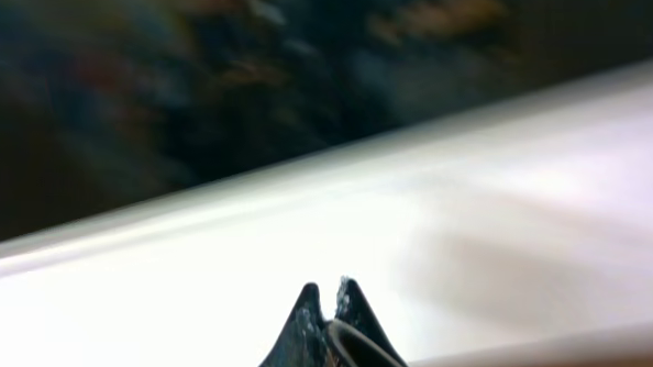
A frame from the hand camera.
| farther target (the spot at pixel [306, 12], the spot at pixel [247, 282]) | the spot at pixel [247, 282] |
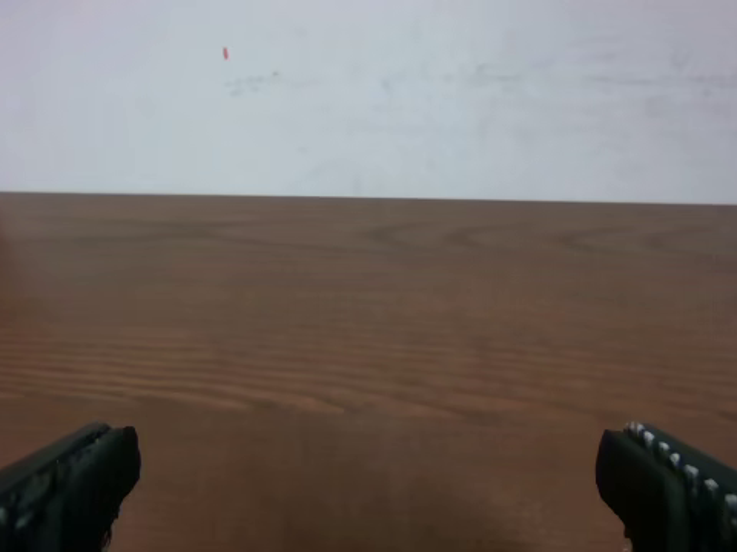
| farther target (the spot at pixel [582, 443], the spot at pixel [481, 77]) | the spot at pixel [481, 77] |
